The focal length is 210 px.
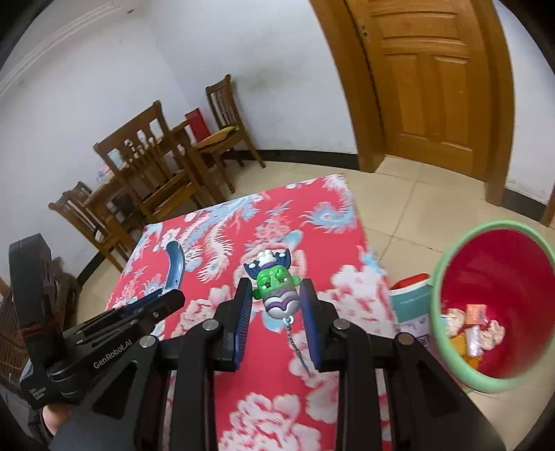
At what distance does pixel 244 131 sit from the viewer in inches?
65.78

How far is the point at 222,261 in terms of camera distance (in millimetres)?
349

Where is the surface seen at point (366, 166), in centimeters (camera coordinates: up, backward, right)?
(42.2, -129.1, 60.3)

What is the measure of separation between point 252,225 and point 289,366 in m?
0.256

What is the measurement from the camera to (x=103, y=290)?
1.517 meters

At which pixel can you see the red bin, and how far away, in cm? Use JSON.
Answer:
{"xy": [451, 263], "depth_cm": 22.6}

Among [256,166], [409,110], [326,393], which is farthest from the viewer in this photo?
[256,166]

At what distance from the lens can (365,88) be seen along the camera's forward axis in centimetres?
100.7

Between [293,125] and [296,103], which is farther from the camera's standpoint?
[293,125]

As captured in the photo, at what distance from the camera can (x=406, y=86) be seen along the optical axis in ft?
2.931

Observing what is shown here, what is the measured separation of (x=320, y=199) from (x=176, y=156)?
3.272 feet

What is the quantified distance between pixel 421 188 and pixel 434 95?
59.0 centimetres

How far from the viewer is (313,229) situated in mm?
328

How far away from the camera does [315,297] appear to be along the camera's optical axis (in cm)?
10.0

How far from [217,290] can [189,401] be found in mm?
275

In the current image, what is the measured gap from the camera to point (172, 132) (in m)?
1.079

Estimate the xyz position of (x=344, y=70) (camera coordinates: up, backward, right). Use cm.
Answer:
(87.9, -88.6, 37.9)

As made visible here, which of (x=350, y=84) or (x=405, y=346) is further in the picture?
(x=350, y=84)
